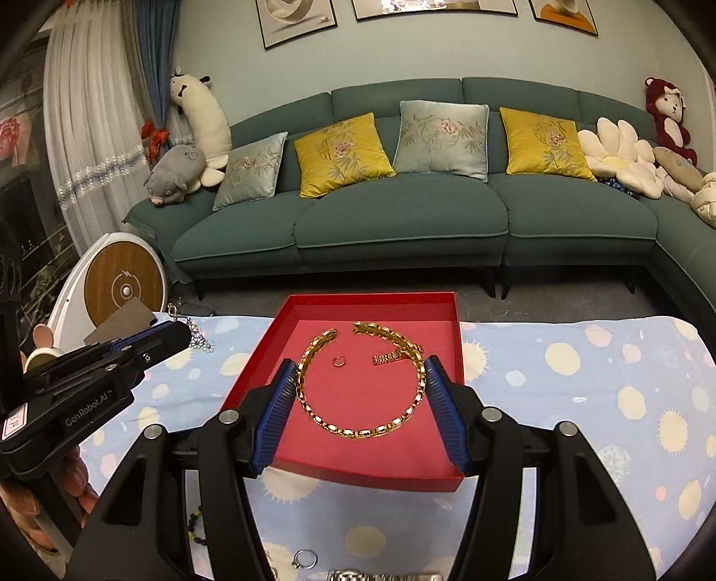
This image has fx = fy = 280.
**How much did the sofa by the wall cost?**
Can't tell from the photo.

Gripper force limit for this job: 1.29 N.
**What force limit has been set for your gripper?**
Your gripper force limit is 1.29 N.

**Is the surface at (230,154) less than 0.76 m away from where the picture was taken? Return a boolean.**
False

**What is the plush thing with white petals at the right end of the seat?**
A flower-shaped cushion.

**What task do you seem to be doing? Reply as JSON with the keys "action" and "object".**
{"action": "handling and sorting", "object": "jewelry"}

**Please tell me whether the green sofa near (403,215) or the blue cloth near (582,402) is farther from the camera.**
The green sofa.

